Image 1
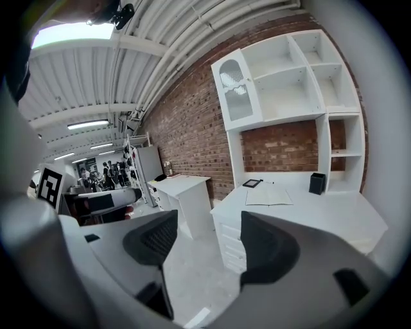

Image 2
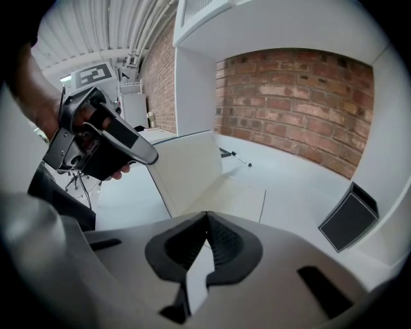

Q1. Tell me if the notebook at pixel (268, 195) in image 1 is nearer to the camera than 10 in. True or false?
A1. False

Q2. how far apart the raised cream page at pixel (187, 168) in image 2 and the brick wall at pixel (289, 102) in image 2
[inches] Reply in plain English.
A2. About 19.1 in.

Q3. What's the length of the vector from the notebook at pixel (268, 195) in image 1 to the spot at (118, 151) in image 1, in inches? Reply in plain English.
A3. About 210.8 in apart.

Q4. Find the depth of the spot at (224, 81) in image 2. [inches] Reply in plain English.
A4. Maybe 18.9 in.

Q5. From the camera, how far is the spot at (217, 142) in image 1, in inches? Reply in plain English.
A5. Roughly 48.0 in.

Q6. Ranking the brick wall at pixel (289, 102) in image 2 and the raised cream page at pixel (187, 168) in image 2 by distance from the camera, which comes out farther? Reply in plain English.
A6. The brick wall is deeper.

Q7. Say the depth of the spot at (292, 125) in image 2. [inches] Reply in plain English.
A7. I'd estimate 12.7 in.

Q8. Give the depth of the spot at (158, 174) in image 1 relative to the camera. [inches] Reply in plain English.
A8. 92.9 in.

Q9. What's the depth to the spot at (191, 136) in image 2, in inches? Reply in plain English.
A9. 8.3 in from the camera.

